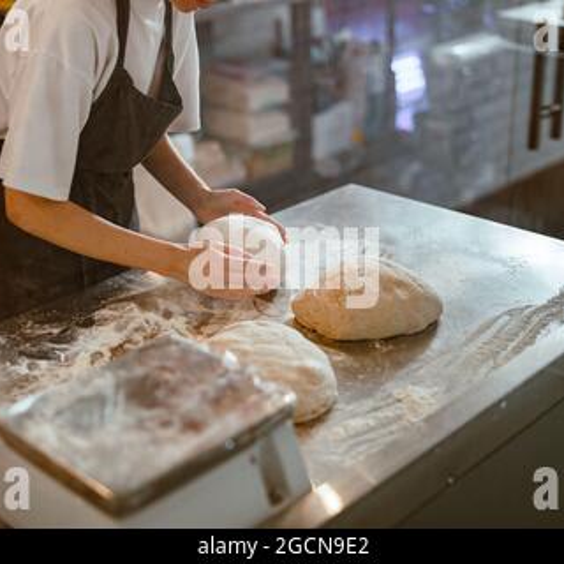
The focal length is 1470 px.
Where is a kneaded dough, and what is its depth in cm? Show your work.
Pixel: (376, 319)
Edges: (293, 311), (439, 302)
Apparent size = √((439 - 293)² + (311 - 302)²) = 146 px
Actual size ≈ 26.0 cm
Distance = focal length · actual size / apparent size = 1470 · 26.0 / 146 = 261.8 cm
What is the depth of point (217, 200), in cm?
304.5
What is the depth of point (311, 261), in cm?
291.4
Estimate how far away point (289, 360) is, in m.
2.42
